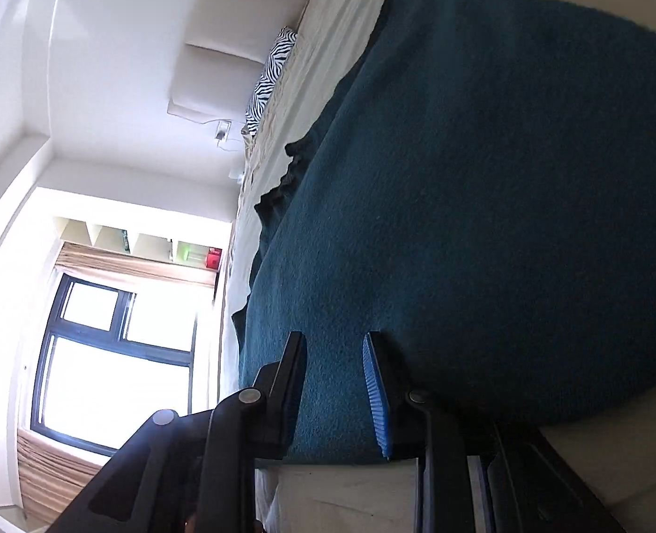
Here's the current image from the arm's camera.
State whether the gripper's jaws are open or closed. The gripper's jaws are open.
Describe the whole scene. A black two-jawed gripper reaches toward a dark teal piece of fabric spread on a bed with pale bedding. The view is turned sideways, showing a bright window with curtains, some shelves and a black-and-white patterned pillow in the background.
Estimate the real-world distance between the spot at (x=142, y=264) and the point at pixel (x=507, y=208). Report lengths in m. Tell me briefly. ~2.886 meters
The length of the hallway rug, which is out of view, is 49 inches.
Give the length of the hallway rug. The hallway rug is 49 inches long.
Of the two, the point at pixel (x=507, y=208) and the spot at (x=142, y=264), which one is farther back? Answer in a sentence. I think the spot at (x=142, y=264).
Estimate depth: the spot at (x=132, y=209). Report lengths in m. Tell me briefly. Depth: 1.863 meters.
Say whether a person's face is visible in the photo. No, there isn't one.
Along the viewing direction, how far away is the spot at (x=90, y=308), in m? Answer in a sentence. It's roughly 2.042 meters from the lens.
